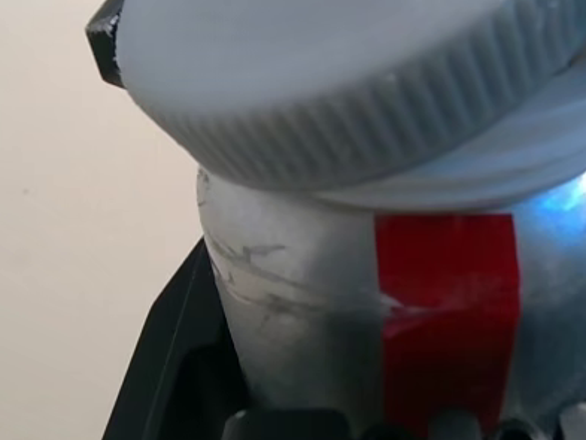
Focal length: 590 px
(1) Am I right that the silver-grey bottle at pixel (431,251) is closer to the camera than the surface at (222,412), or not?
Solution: yes
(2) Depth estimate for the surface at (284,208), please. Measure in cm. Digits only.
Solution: 6.6
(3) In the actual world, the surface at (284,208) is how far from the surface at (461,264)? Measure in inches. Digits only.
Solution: 0.8
